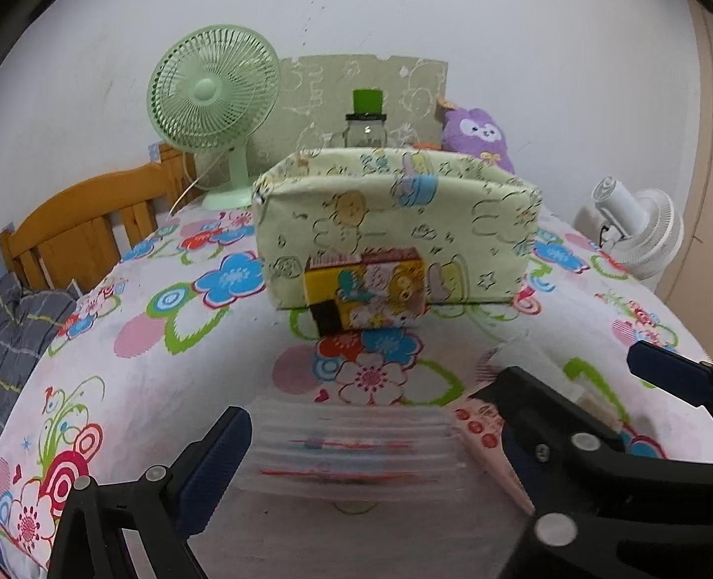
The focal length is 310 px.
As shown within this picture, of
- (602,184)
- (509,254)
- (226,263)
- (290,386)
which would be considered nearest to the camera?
(290,386)

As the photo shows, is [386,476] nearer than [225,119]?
Yes

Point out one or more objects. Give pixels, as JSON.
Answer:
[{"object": "clear plastic pack", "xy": [352, 452]}]

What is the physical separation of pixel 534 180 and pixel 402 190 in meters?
0.683

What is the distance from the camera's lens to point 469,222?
0.618ft

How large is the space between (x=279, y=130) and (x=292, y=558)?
2.242 feet

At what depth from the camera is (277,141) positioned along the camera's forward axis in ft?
1.942

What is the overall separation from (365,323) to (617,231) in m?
0.769

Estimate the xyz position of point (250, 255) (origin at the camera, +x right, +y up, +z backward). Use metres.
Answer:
(-0.114, 0.038, -0.313)

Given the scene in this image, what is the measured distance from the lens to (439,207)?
183mm

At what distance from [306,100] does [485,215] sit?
541mm

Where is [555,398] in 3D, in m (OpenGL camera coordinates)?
(0.053, -0.028, -0.065)

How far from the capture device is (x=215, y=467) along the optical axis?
73mm

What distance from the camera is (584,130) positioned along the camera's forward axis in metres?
0.568

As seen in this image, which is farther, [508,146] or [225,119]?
[508,146]

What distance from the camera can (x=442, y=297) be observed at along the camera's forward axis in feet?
0.724

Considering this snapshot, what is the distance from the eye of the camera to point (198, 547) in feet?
0.277

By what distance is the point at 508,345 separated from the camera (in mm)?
168
